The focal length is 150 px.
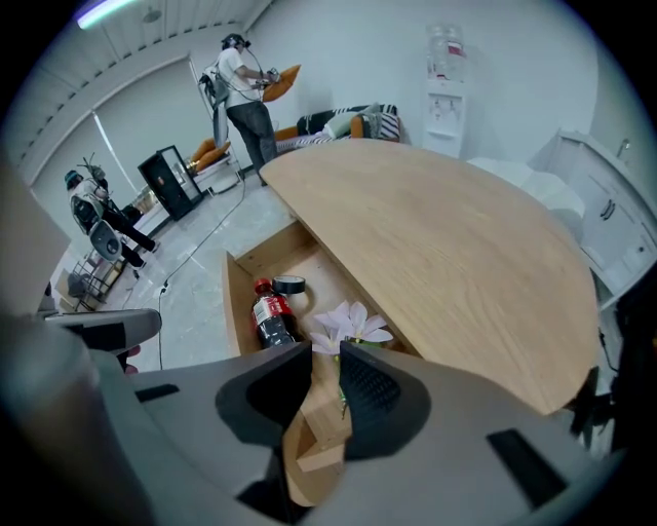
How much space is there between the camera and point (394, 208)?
195mm

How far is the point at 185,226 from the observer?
1.508 metres

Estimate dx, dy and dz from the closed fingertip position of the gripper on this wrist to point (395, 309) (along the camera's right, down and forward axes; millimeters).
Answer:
(60, -20, 7)

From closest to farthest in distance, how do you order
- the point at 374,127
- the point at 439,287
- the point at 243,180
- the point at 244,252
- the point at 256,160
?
the point at 439,287 < the point at 244,252 < the point at 374,127 < the point at 256,160 < the point at 243,180

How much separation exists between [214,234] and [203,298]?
0.685m

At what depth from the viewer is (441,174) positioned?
0.824ft

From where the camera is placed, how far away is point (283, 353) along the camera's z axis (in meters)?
0.075

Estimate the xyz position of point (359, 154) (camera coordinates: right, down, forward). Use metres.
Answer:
(0.092, -0.330, 0.391)

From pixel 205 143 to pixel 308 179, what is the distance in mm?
2272

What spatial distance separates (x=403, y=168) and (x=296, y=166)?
0.972 feet

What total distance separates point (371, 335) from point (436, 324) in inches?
2.98

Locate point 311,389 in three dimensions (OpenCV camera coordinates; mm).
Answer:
(-23, 166, 178)

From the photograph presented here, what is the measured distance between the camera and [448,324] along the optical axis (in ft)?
0.318

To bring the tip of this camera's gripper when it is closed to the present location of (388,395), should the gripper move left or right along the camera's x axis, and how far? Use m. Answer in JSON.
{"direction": "right", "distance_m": 0.035}

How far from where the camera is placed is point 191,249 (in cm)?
110.4

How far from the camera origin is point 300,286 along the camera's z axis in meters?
0.244

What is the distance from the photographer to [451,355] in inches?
3.28

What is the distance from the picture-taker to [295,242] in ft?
1.057

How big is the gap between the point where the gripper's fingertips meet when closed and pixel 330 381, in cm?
12.5

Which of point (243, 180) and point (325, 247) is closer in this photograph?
point (325, 247)

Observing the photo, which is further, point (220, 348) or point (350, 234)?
point (220, 348)

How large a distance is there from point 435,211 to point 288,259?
278mm

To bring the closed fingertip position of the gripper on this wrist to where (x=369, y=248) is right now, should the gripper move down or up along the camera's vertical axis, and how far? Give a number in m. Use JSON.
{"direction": "up", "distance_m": 0.073}

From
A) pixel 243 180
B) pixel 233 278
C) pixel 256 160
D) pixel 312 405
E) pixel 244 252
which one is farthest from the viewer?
pixel 243 180

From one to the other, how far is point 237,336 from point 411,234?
23.5 centimetres

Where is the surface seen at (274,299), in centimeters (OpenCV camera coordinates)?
(-7.8, 4.6, 21.6)

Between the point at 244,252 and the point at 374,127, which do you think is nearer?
the point at 244,252
